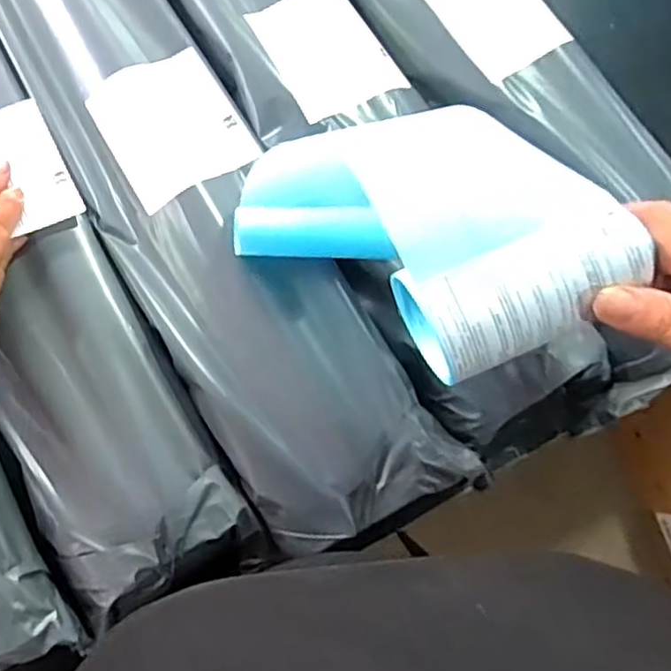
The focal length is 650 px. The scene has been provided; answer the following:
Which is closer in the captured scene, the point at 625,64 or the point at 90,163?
the point at 90,163

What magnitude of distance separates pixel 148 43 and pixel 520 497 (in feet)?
4.396

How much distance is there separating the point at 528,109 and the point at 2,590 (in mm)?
482

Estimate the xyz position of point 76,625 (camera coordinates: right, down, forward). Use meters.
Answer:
(-0.170, 0.190, 0.415)

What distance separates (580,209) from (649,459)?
126.3cm

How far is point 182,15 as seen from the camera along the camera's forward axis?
18.09 inches

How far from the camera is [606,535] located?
153.3 centimetres

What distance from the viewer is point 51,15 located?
425 mm

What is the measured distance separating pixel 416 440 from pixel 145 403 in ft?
0.564

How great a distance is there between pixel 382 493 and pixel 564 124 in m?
0.288

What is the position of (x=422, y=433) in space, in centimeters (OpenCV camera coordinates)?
(4.8, 5.9, 44.2)

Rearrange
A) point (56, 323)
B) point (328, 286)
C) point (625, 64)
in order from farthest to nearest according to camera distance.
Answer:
point (625, 64) → point (328, 286) → point (56, 323)

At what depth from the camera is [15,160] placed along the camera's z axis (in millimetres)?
397

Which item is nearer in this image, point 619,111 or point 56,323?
point 56,323

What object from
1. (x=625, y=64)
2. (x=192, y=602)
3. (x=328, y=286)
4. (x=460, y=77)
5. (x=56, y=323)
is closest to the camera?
(x=192, y=602)

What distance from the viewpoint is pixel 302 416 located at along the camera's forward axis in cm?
42.2

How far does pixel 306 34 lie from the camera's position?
1.558 feet

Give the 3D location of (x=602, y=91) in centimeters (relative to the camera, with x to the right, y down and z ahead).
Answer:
(18.5, -18.0, 51.9)

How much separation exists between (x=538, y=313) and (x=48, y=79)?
351mm

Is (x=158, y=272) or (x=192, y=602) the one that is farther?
(x=158, y=272)

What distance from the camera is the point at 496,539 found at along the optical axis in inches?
61.21

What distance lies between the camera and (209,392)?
414mm

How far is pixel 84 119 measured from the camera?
16.75 inches
